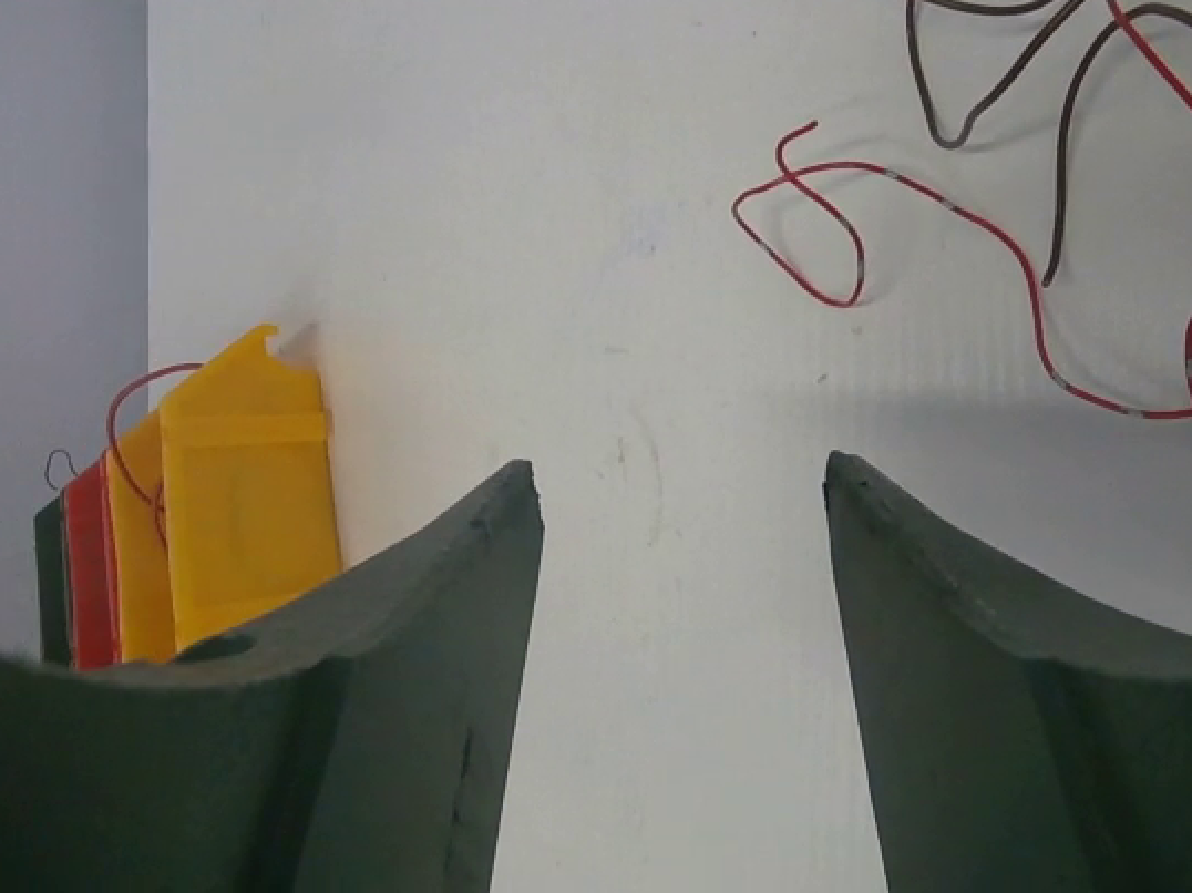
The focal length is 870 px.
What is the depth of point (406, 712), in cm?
7.9
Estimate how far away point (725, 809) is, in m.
0.256
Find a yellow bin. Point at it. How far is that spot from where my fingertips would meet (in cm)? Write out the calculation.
Where the fingertips would meet: pixel (683, 475), depth ≈ 14.9 cm
Yellow bin: pixel (253, 539), depth ≈ 41.1 cm
Forward = object depth − fingertip depth = 41.1 − 14.9 = 26.2 cm
Right of the fingertips ≈ -20.8 cm
Down from the fingertips ≈ 6.2 cm
Straight-line distance = √(forward² + right² + down²) = √(26.2² + (-20.8)² + 6.2²) = 34.0 cm
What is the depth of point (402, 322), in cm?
39.6
